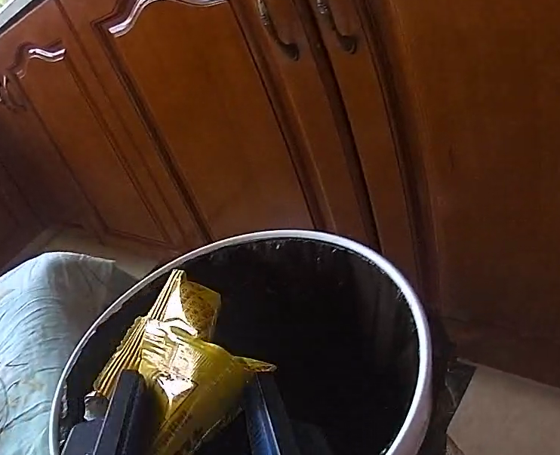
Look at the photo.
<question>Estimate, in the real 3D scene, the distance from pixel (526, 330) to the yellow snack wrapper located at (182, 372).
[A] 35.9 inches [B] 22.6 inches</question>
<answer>B</answer>
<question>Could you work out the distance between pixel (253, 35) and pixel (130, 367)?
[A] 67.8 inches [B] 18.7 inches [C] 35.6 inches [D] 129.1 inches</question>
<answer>B</answer>
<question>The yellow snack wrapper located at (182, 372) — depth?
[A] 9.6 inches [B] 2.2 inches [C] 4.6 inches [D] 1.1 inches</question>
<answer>C</answer>
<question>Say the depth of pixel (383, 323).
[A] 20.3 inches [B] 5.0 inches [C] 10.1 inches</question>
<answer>C</answer>
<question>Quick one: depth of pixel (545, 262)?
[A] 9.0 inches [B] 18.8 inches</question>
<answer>B</answer>
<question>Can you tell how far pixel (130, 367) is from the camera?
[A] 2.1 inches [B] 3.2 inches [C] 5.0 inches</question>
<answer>C</answer>
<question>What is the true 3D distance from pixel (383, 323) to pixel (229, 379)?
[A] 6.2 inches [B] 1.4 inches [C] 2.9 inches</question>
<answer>A</answer>
